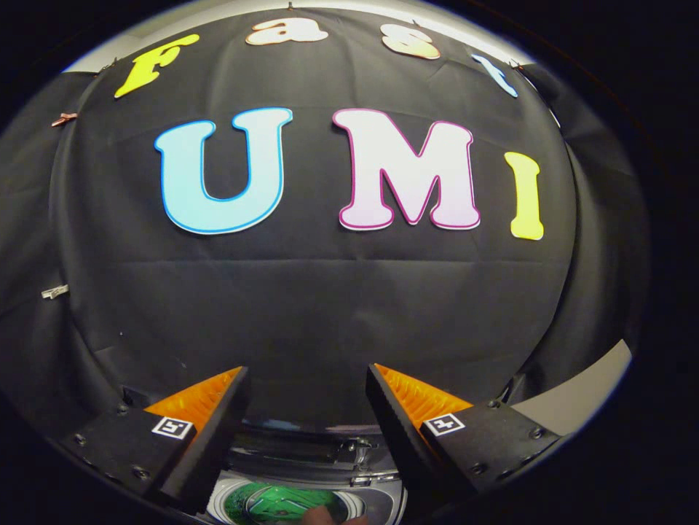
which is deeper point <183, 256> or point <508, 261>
point <508, 261>
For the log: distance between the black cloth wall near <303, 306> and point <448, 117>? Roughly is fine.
approximately 26 in
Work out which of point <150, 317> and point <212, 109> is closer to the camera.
point <212, 109>
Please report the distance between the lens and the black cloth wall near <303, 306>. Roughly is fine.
approximately 20 in
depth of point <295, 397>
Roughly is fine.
approximately 22 in
